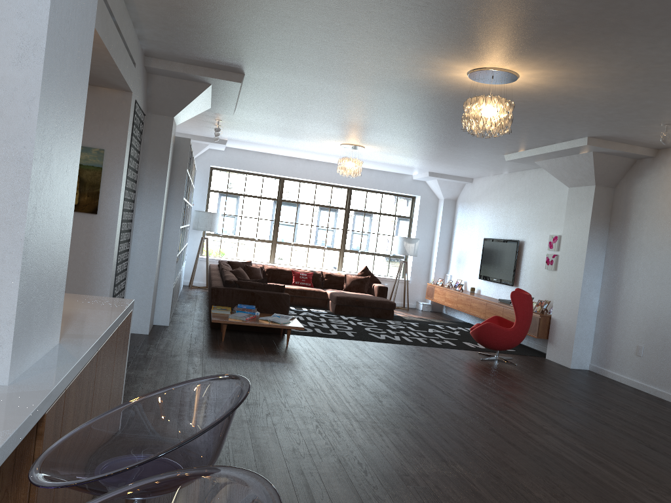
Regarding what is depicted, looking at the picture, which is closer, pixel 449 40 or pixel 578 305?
pixel 449 40

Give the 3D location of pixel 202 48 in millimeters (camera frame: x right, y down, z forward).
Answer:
(-1233, -1890, 5399)

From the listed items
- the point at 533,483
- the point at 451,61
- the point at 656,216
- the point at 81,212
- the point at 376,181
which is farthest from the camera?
the point at 376,181

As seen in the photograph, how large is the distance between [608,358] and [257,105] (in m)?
5.74

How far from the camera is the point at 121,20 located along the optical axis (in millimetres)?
4427

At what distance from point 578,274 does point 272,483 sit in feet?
20.3

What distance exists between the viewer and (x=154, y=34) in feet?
16.9

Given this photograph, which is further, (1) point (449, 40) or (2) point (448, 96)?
(2) point (448, 96)

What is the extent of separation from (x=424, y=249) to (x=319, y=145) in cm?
412

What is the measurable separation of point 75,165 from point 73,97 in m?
0.27

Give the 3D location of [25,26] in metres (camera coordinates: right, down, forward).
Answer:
(-0.88, -0.64, 1.65)

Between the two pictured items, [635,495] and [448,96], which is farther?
[448,96]

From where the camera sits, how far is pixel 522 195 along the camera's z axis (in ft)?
33.9

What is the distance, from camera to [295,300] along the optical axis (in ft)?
36.1

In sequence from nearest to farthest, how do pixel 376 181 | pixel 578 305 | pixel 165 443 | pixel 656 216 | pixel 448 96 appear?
pixel 165 443
pixel 448 96
pixel 656 216
pixel 578 305
pixel 376 181

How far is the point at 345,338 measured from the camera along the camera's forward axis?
814cm

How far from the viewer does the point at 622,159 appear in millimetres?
7616

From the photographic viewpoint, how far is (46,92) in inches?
67.7

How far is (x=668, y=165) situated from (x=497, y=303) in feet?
11.9

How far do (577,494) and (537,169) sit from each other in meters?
7.26

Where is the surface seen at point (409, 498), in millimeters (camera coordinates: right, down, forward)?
(414, 1386, 3264)

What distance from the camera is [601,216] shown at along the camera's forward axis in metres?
8.00

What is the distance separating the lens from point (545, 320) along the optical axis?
8.62 meters
